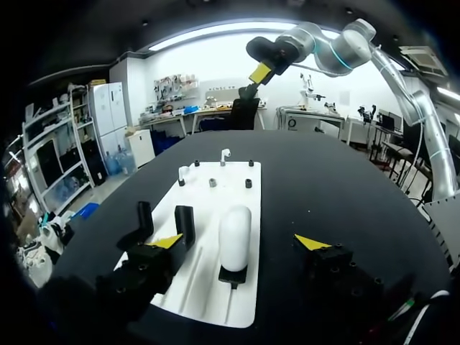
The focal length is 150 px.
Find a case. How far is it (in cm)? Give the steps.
Pixel: (235, 238)
Opposite edges: (218, 237), (249, 239)
Span in pixels = sqrt((249 - 218)^2 + (239 - 237)^2) = 31 px
True span ≈ 2.3 cm
Distance from the camera = focal length * true span / span in pixels = 150 * 2.3 / 31 = 11.1 cm
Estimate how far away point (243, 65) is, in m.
2.36
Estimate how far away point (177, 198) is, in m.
0.23
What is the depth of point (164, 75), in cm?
256.2
